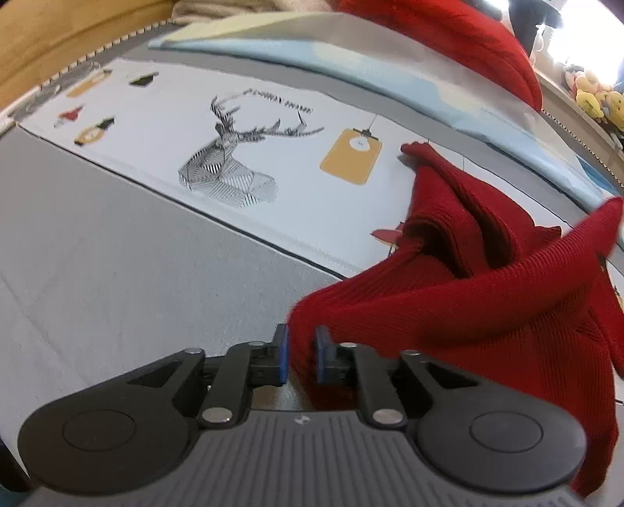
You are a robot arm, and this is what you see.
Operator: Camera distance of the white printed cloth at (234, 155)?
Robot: approx. 33.9 cm
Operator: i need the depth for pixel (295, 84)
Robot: approx. 46.0 cm
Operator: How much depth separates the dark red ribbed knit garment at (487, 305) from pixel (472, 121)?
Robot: approx. 29.9 cm
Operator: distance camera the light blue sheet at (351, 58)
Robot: approx. 52.1 cm
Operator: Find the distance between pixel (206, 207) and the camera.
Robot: approx. 29.2 cm
